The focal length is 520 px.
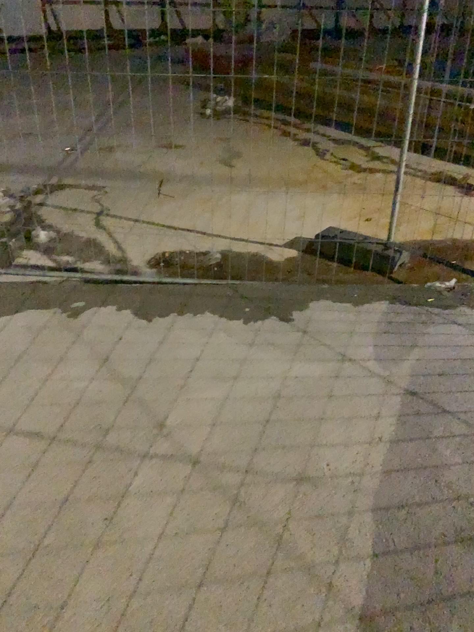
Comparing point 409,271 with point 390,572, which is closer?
point 390,572

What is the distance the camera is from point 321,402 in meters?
2.19

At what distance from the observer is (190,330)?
2.72m

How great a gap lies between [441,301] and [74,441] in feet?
6.81

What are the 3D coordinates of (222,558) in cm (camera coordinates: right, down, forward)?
(-4, 74, 156)

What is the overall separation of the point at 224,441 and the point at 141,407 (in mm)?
413

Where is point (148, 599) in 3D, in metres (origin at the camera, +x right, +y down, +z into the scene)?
(-0.24, 0.81, 1.46)

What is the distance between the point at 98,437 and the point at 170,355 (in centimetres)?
60

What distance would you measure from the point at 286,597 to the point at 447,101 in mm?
2736

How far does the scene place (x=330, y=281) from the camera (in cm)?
323

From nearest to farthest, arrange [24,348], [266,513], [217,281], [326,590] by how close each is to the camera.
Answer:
[326,590] → [266,513] → [24,348] → [217,281]

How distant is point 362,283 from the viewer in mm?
3184

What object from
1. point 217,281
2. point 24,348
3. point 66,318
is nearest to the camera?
point 24,348

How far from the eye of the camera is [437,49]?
2686 mm

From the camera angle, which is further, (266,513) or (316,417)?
(316,417)

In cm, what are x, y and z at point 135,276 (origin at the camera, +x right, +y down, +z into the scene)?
(-63, -21, 332)

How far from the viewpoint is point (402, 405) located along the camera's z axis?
7.05 ft

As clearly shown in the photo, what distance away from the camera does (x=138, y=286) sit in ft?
10.5

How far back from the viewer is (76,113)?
2.81 metres

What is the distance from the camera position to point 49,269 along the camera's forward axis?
3.47m

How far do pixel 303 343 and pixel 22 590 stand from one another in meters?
1.58

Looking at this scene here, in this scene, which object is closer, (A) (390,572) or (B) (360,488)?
(A) (390,572)

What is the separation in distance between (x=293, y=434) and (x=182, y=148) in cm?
170
